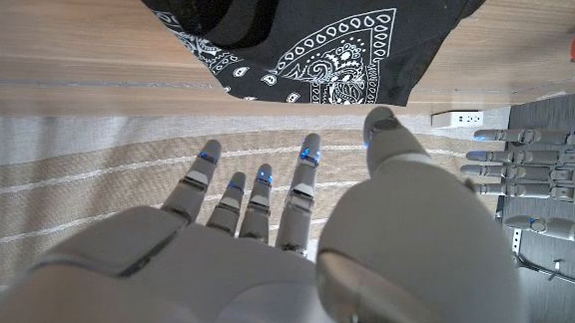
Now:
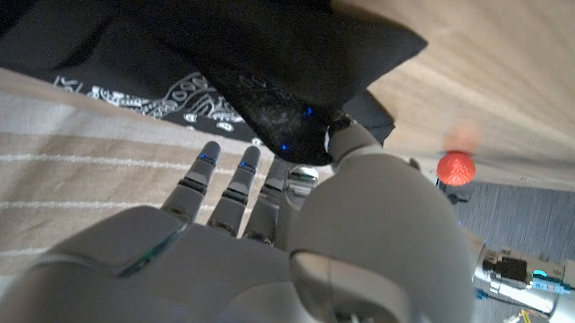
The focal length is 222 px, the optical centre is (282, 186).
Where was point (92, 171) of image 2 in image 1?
[152, 175]
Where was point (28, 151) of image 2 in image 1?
[97, 166]
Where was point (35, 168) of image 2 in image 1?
[106, 182]
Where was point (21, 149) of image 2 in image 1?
[91, 165]
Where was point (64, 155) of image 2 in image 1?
[126, 164]
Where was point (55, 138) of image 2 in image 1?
[116, 149]
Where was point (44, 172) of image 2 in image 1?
[113, 184]
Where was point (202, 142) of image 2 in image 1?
[245, 124]
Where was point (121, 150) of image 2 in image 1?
[174, 148]
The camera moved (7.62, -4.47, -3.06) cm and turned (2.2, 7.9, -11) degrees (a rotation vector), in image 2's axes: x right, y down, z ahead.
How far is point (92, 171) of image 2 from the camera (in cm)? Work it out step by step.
In image 1: (152, 175)
Lens distortion: small
Without the rotation = (152, 175) rotated by (-2.2, -7.9, 11) degrees = (112, 153)
Shift in x = 112 - 92 = 20 px
Pixels from centre = 112 - 282 = -170 px
Depth = (focal length × move right - pixels from centre × move ahead) / shift = (222 × 7.62 - (-170) × (-3.06)) / 20 = (1691.64 - 520.2) / 20 = 1171.44 / 20 = 58.6 cm
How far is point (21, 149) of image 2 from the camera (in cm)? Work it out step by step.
In image 1: (91, 165)
Lens distortion: small
Without the rotation = (91, 165) rotated by (-2.2, -7.9, 11) degrees = (40, 127)
Shift in y = 127 - 149 = -22 px
Pixels from centre = 127 - 186 = -59 px
Depth = (focal length × move down - pixels from centre × move ahead) / shift = (222 × (-4.47) - (-59) × (-3.06)) / (-22) = (-992.34 - 180.54) / (-22) = -1172.88 / (-22) = 53.3 cm
